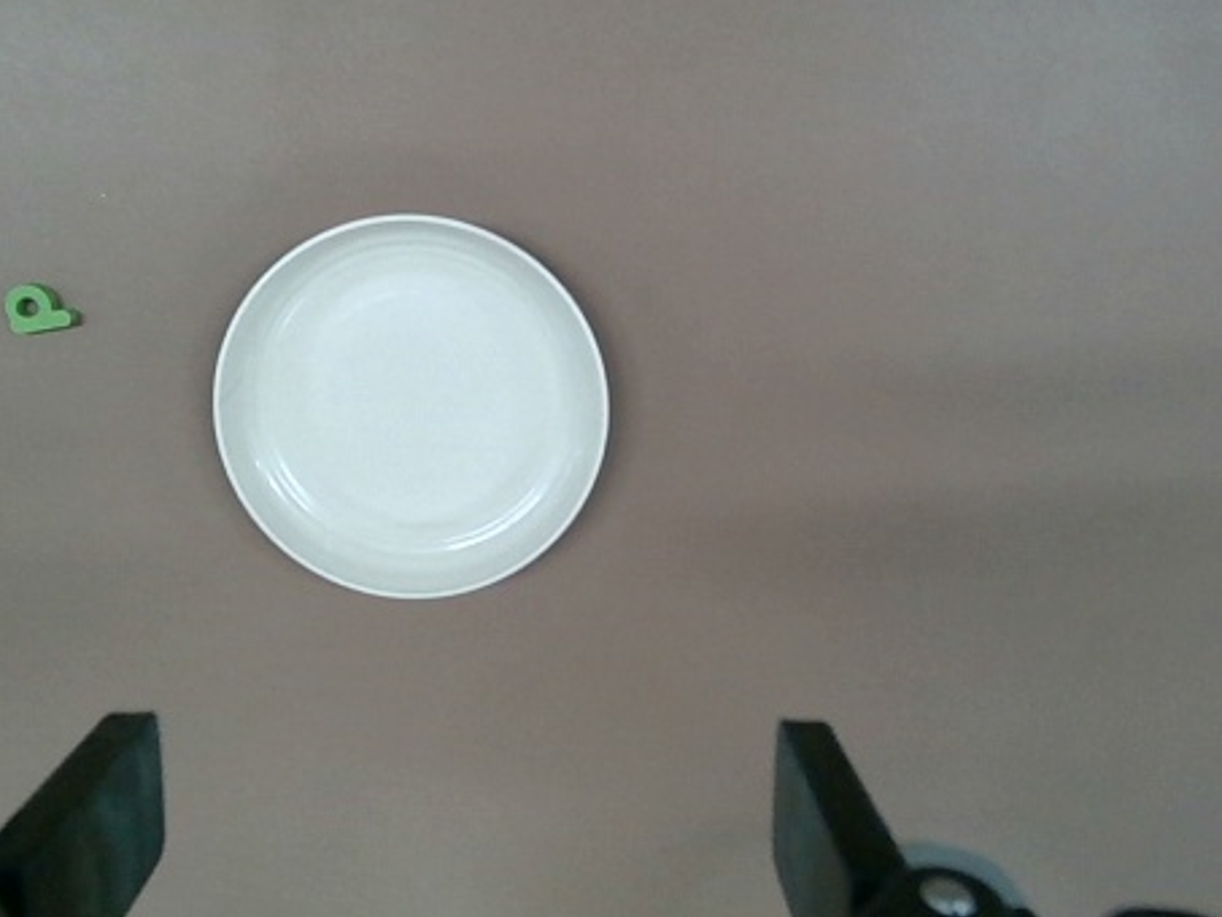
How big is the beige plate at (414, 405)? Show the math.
True span ≈ 20.0 cm
Edge pixels: (213, 392), (608, 420)
Span in pixels = √((608 − 213)² + (420 − 392)²) = 396 px
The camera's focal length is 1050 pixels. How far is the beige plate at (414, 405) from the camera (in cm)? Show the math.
Depth = focal length × true span / span in pixels = 1050 × 20.0 / 396 = 53.0 cm
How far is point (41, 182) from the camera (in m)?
0.527
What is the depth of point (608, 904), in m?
0.603
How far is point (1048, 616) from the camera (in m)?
0.569
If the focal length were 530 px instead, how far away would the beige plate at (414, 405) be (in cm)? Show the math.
Depth = focal length × true span / span in pixels = 530 × 20.0 / 396 = 26.8 cm
